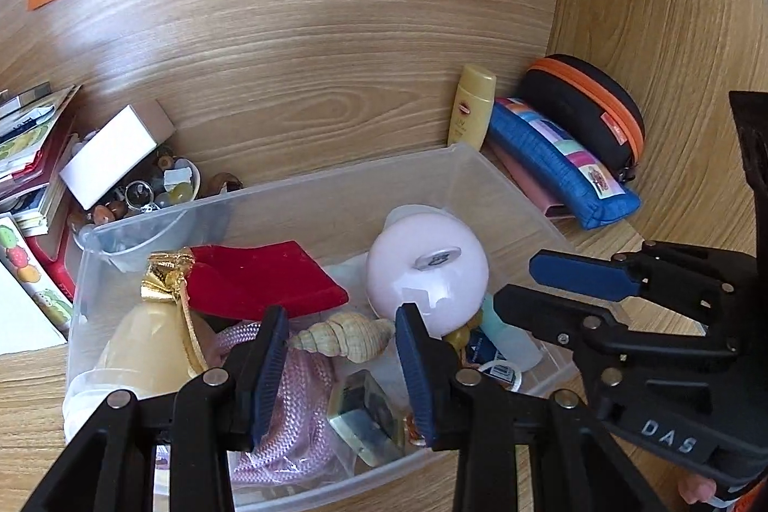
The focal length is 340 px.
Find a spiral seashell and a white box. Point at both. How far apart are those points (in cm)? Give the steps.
Spiral seashell: at (344, 340), depth ≈ 12.3 cm
White box: at (114, 154), depth ≈ 17.1 cm
Gap across the image ≈ 16.8 cm
Depth gap = 17.1 - 12.3 = 4.8 cm
Total distance = √(gap across the image² + depth gap²) = √(16.8² + 4.8²) = 17.5 cm
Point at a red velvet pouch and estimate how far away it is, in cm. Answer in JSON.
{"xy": [256, 277], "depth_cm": 15.3}
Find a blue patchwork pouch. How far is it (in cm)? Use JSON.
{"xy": [562, 160], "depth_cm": 24.8}
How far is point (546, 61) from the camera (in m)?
0.283
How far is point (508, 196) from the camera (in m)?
0.189
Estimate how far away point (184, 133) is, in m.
0.251
